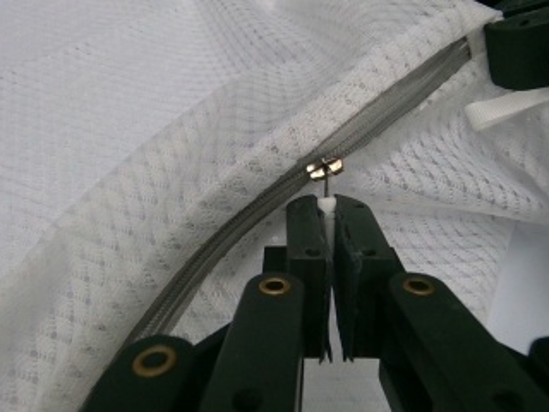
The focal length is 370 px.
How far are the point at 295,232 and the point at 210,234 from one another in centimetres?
2.5

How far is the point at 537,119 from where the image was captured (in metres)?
0.151

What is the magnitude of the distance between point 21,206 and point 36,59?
0.341 feet

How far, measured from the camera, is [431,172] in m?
0.141

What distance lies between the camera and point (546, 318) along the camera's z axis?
13.4 cm

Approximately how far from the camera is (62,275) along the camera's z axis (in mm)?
103

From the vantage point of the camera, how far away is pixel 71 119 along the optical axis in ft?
0.607

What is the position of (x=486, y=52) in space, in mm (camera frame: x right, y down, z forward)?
(88, -64, 150)

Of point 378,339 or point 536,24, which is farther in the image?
point 536,24

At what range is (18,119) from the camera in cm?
18.3

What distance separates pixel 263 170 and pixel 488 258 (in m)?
0.109

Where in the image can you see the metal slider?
(323, 165)

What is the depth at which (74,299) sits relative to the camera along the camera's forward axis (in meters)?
0.099

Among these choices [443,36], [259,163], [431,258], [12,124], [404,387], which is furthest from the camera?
[12,124]

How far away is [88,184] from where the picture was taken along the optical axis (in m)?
0.162

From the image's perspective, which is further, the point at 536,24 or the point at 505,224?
the point at 505,224

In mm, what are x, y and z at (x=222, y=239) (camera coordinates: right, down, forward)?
(-14, 9, 102)

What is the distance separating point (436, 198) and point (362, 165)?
0.142ft
